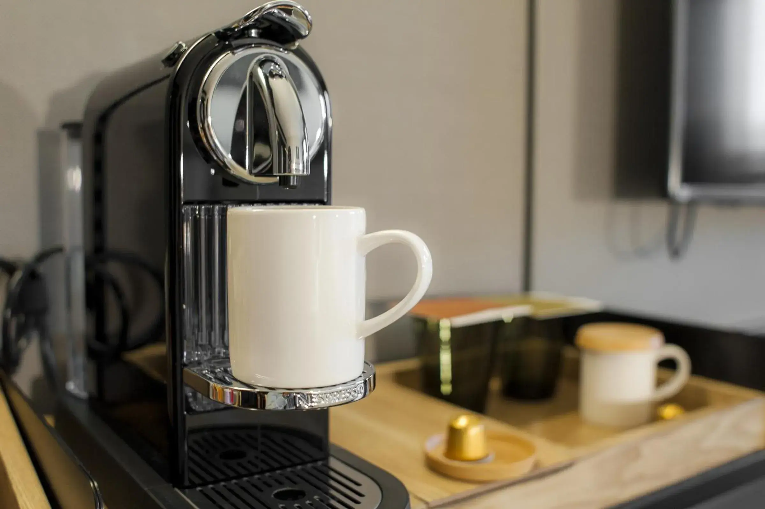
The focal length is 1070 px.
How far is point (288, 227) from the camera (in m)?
0.604
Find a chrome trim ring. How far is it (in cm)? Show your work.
Position in the image: (272, 397)
Endpoints: (184, 382), (373, 389)
Size in the image = √((373 - 184)² + (389 - 382)²) = 189 px
Physical size ≈ 11.0 cm
Distance = focal length · physical size / size in the image = 1070 · 11.0 / 189 = 62.3 cm
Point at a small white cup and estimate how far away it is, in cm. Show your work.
Position in the image: (304, 292)
Endpoints: (257, 384), (350, 207)
Size in the image = √((350 - 257)² + (384 - 207)²) = 200 px
Physical size ≈ 11.5 cm
Distance = focal length · physical size / size in the image = 1070 · 11.5 / 200 = 61.5 cm
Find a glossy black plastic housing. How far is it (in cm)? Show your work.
Position in the image: (150, 227)
Endpoints: (162, 56), (174, 484)
Size in the image = √((174 - 162)² + (484 - 56)²) = 428 px
Physical size ≈ 28.3 cm
Distance = focal length · physical size / size in the image = 1070 · 28.3 / 428 = 70.8 cm
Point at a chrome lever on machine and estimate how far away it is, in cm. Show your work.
Position in the image: (278, 120)
Endpoints: (263, 56), (291, 187)
Size in the image = √((291 - 263)² + (187 - 56)²) = 134 px
Physical size ≈ 8.0 cm
Distance = focal length · physical size / size in the image = 1070 · 8.0 / 134 = 63.9 cm
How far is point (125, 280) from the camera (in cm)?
74.8
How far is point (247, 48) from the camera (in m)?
0.669
